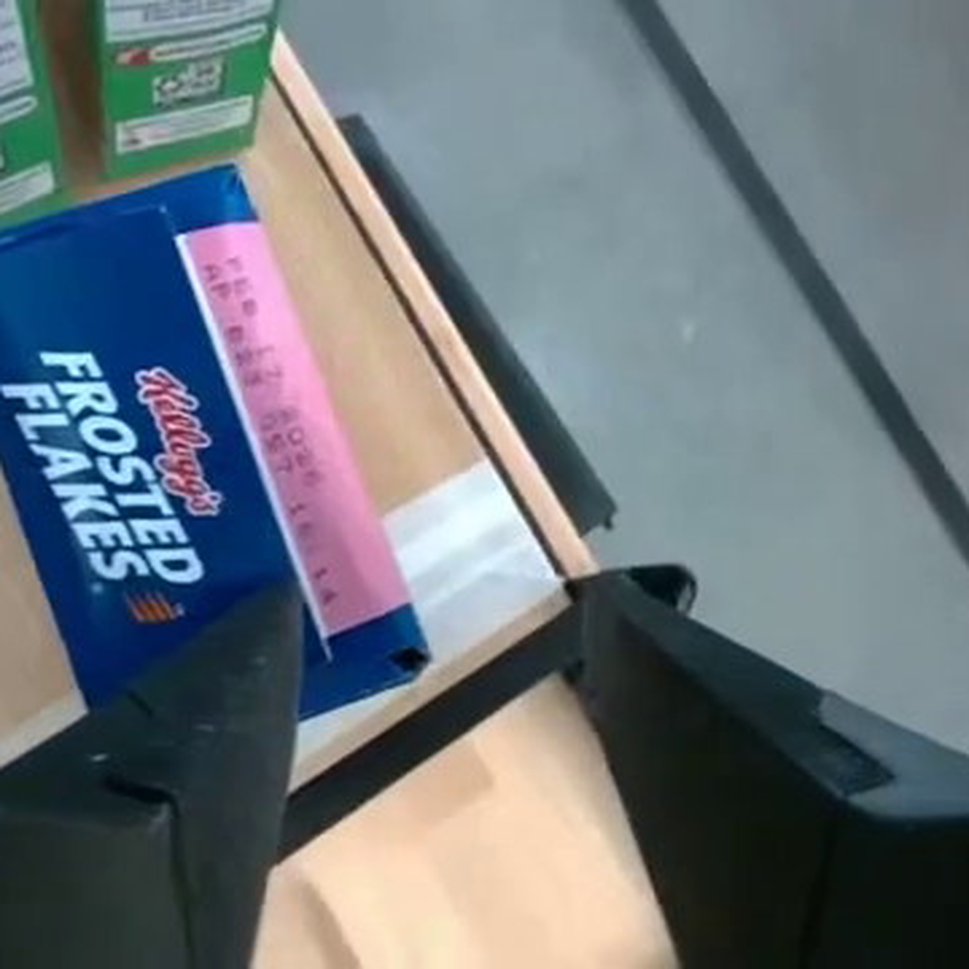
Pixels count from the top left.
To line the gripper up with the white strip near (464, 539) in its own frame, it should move 1 cm to the right and 5 cm down.
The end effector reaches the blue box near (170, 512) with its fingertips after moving 4 cm to the left, 1 cm up and 0 cm forward.
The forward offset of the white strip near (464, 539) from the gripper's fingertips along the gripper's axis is 13 cm.
